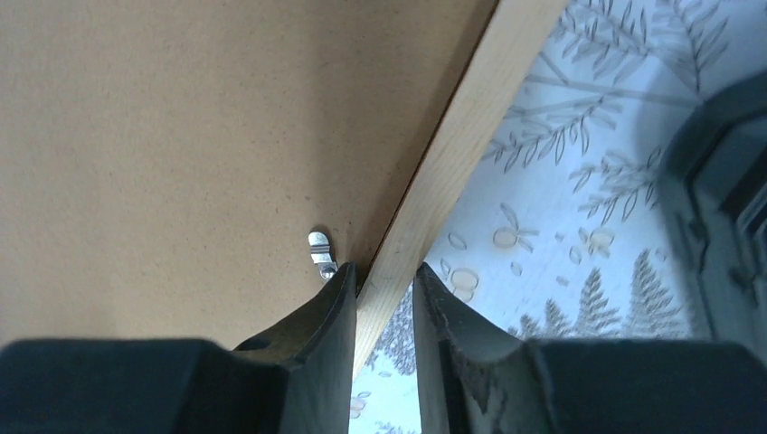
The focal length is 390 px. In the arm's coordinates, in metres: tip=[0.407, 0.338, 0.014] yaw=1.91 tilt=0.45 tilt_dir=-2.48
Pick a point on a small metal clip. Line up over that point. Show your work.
Small metal clip: at (323, 261)
Spot straight below the gripper: (384, 269)
Error right in the picture ≈ -0.024 m
Error up in the picture ≈ 0.000 m
Picture right, in the arm's axes = (cos(yaw), sin(yaw)) = (cos(1.91), sin(1.91)) = (-0.333, 0.943)
Picture up, in the arm's axes = (-sin(yaw), cos(yaw)) = (-0.943, -0.333)
Move = error right × picture right + error up × picture up = -0.024 × (-0.333, 0.943) + 0.000 × (-0.943, -0.333) = (0.008, -0.023) m
Goal = tip + move = (0.407, 0.338) + (0.008, -0.023) = (0.415, 0.315) m
Length of the move = √(0.008² + (-0.023)²) = 0.024 m
Already lined up (within 0.02 m)? 0.024 ≥ 0.02, so no
